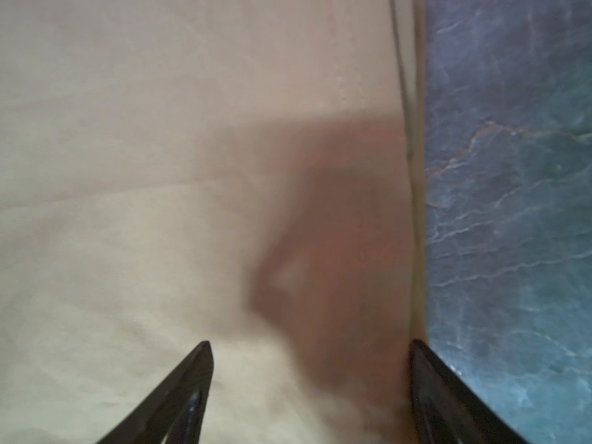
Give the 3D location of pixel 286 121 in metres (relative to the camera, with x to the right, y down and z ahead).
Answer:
(-0.003, -0.038, 0.101)

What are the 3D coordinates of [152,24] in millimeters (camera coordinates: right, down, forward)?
(-62, -81, 110)

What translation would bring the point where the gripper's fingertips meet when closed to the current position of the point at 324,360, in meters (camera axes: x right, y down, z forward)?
(0.009, 0.007, 0.012)

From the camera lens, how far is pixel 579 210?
89mm

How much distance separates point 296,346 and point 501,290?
3.40 inches

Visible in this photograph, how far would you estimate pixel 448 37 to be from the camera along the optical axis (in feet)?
0.310

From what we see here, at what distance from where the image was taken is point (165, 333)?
4.76 inches

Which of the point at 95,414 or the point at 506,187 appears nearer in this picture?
the point at 506,187

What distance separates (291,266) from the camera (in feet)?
0.354

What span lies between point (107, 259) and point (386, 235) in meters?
0.127

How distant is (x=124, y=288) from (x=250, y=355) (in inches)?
2.59

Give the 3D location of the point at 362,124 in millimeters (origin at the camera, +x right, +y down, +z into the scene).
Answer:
(27, -37, 99)

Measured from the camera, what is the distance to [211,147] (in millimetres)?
107

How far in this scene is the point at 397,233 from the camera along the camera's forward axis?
99 millimetres

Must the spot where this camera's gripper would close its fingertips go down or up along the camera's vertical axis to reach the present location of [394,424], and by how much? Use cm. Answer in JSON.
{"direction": "down", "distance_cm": 3.1}

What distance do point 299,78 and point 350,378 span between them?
0.119 metres

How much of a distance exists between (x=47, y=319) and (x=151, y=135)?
0.338ft

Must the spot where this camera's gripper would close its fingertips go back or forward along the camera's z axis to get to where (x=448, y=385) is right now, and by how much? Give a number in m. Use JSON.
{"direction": "back", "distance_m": 0.024}

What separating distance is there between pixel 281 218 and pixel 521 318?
10.4 centimetres

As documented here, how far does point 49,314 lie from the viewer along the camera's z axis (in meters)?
0.131

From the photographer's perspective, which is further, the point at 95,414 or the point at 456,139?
the point at 95,414

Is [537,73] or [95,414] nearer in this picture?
[537,73]

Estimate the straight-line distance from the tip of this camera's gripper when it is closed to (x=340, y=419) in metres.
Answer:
0.038

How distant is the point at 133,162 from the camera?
11.5 centimetres

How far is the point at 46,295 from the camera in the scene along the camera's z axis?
130 millimetres
